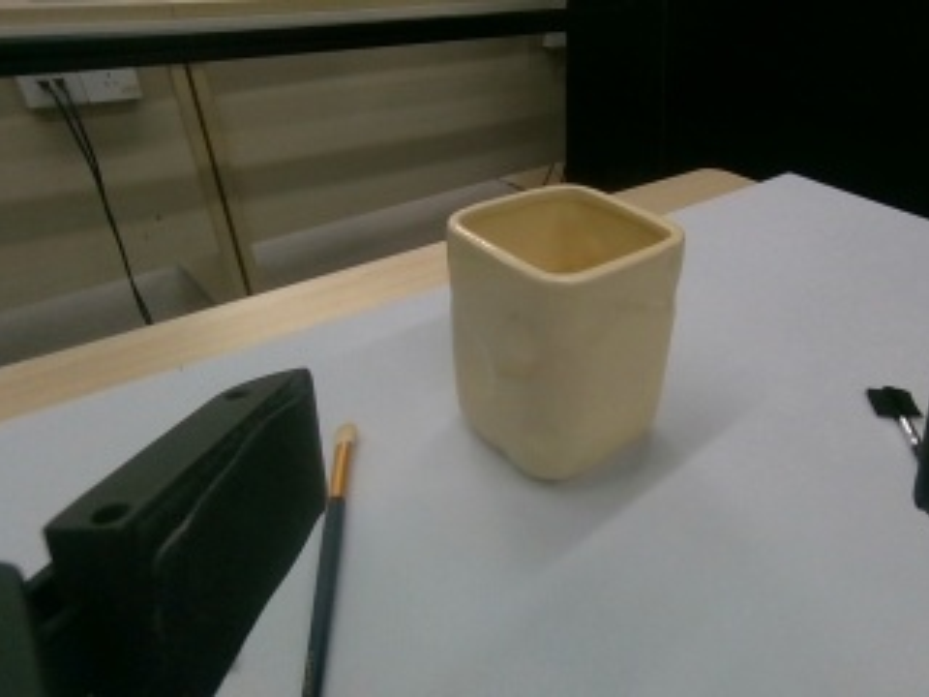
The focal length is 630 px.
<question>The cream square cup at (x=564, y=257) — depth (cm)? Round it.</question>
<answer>around 32 cm</answer>
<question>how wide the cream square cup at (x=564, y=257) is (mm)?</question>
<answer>around 96 mm</answer>
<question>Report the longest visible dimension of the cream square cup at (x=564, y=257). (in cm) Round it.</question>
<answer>around 14 cm</answer>
